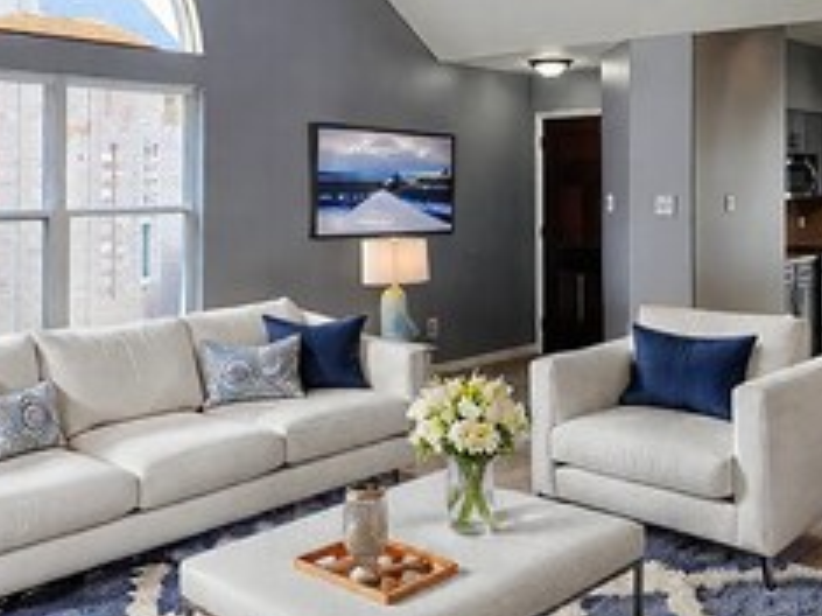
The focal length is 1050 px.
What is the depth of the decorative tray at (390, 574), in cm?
254.6
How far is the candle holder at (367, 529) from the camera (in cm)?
257.8
